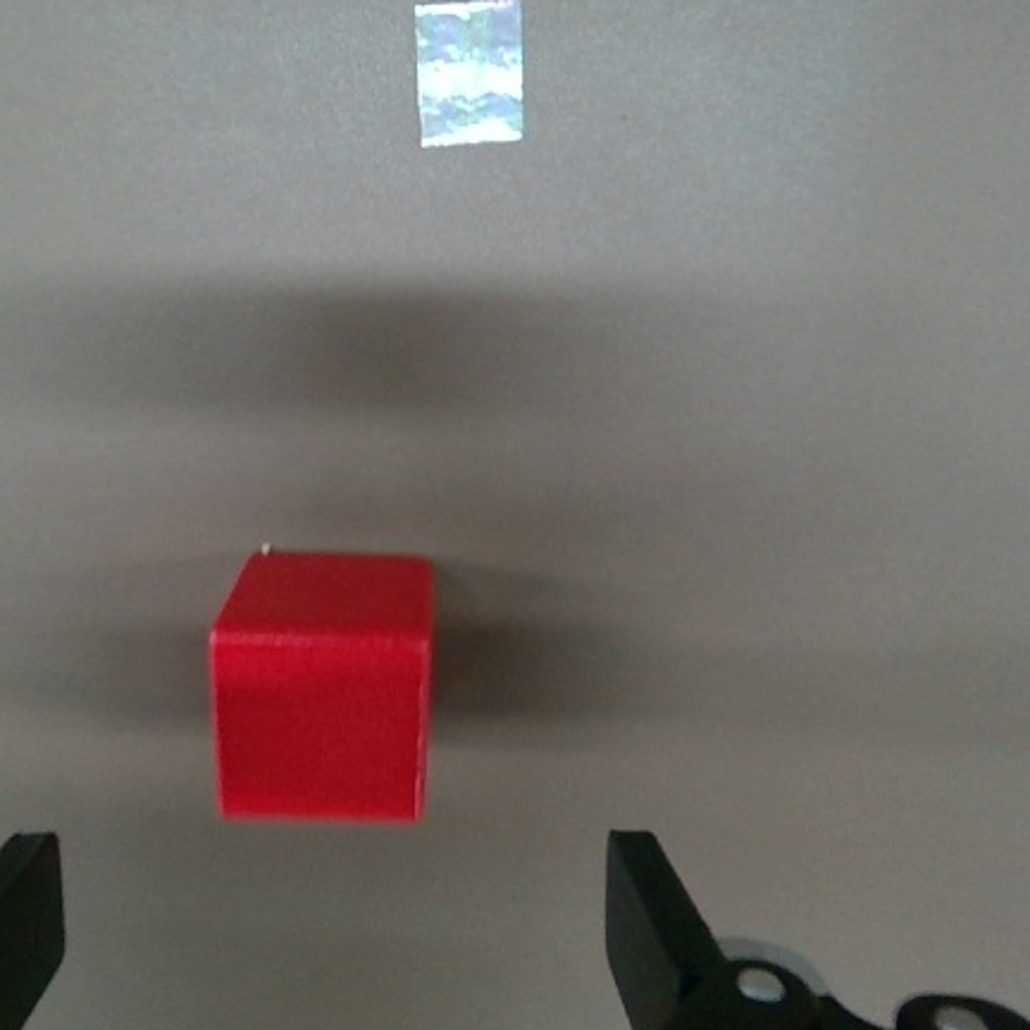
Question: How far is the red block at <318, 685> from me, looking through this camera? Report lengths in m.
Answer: ~0.202 m

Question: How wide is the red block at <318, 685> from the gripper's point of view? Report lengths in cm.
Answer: ~4.8 cm

